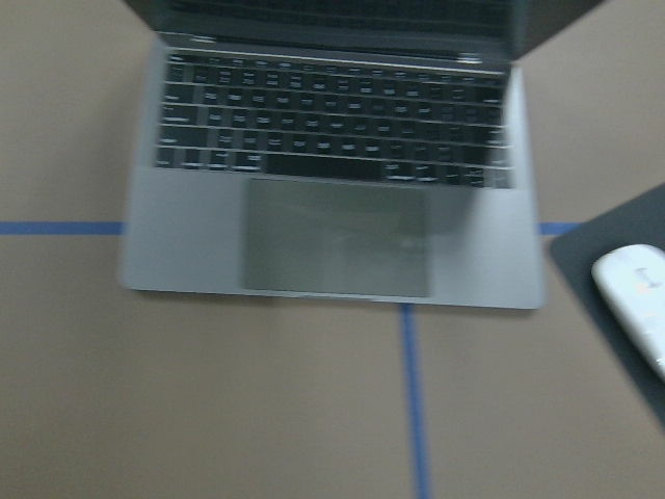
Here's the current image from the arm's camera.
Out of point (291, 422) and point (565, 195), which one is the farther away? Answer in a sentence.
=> In this photo, of point (291, 422) and point (565, 195), the more distant one is point (565, 195).
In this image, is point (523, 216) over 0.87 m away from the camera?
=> no
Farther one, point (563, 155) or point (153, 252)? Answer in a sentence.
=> From the camera's viewpoint, the farther of point (563, 155) and point (153, 252) is point (563, 155).
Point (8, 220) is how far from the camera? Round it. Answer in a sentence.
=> The camera is separated from point (8, 220) by 0.34 m.
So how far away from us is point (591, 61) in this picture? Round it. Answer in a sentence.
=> Point (591, 61) is at a depth of 0.45 m.
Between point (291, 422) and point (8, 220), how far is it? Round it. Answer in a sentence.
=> As the crow flies, point (8, 220) to point (291, 422) is 0.24 m.
